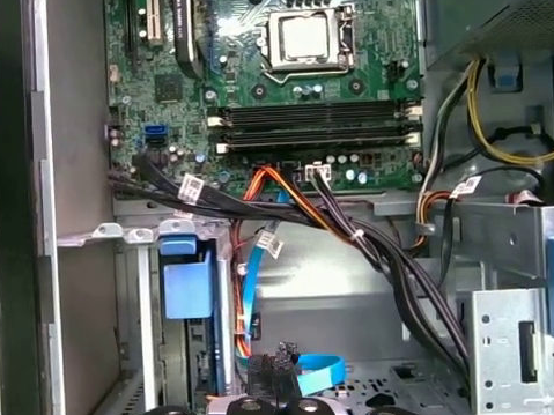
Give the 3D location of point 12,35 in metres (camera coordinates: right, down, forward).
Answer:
(-0.121, -0.079, 0.196)

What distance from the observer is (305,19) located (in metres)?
0.35

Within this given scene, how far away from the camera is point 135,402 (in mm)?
296

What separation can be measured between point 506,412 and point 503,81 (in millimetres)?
259

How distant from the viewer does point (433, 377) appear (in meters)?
0.37

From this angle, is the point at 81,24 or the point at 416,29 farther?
the point at 416,29

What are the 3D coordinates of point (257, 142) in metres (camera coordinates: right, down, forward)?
(-0.015, -0.049, 0.347)

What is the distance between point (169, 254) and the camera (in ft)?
0.73

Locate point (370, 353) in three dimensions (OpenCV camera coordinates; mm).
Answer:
(76, 119, 384)

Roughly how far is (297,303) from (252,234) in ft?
0.31

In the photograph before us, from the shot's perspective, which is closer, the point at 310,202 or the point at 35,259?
the point at 35,259

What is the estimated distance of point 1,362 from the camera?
200 millimetres

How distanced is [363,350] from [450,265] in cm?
10.9

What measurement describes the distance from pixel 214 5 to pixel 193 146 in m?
0.11

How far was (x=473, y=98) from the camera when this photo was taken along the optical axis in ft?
1.11

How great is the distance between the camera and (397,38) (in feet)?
1.18

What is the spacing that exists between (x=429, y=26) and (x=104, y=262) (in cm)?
31.3

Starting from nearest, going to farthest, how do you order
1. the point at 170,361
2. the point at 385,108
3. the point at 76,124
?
the point at 170,361 < the point at 76,124 < the point at 385,108

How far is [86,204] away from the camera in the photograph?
305 millimetres

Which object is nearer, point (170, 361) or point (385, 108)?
point (170, 361)

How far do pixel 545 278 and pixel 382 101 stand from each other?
18.0 cm

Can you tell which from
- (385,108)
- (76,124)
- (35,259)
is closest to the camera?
(35,259)

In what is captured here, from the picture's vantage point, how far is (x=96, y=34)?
1.107 ft
